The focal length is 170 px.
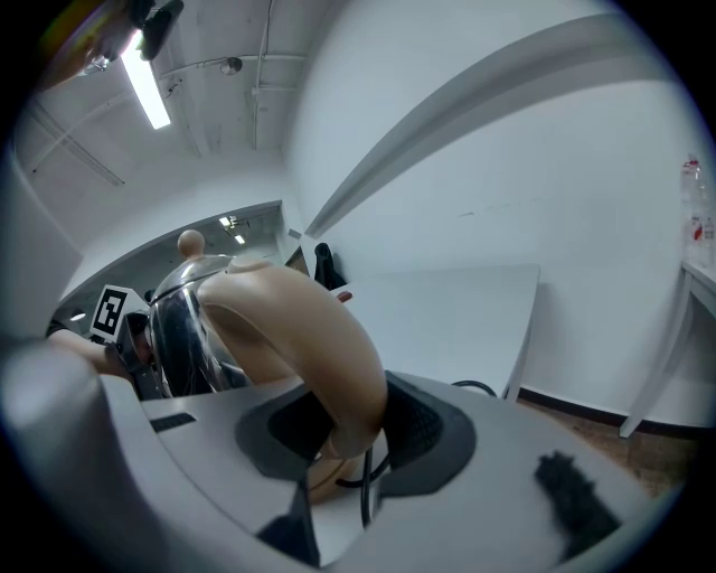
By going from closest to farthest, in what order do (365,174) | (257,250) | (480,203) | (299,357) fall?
(299,357) < (480,203) < (365,174) < (257,250)

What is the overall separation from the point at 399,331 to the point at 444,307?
0.488ft

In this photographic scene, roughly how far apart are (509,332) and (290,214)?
2878mm

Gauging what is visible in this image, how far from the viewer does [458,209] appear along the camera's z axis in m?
0.687

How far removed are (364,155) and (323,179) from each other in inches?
26.20

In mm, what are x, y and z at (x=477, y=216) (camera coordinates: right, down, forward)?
(515, -300, 623)

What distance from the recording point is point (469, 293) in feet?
1.430

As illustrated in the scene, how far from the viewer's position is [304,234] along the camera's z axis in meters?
2.562

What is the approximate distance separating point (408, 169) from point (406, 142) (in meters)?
0.152

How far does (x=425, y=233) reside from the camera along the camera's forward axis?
902 millimetres

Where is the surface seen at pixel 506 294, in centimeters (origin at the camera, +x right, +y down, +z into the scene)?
(37.3, 2.5, 34.9)

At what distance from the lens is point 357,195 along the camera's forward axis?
1.317m

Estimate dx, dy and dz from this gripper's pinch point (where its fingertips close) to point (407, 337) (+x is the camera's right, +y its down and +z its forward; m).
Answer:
(0.105, 0.053, 0.220)

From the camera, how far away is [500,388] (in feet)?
0.470

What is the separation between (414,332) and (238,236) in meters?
5.939

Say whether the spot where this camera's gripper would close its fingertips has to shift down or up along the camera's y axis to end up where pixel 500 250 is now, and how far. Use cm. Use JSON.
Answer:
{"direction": "up", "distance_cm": 20.1}

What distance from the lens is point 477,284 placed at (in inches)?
18.96

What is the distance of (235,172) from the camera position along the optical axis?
6.691 feet

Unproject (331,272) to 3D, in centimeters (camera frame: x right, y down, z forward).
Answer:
(-32.8, -15.0, 199.2)

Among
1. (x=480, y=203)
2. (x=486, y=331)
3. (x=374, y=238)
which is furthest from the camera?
(x=374, y=238)

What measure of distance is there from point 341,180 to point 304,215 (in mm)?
1268

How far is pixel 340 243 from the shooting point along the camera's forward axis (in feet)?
6.290

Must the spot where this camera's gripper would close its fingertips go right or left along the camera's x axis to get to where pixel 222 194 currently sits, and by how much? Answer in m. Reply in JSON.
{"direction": "left", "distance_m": 2.097}

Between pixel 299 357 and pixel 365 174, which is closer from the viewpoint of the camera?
pixel 299 357

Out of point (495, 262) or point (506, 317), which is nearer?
point (506, 317)

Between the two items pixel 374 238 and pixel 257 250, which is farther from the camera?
pixel 257 250

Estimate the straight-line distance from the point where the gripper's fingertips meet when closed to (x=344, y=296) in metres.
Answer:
0.648
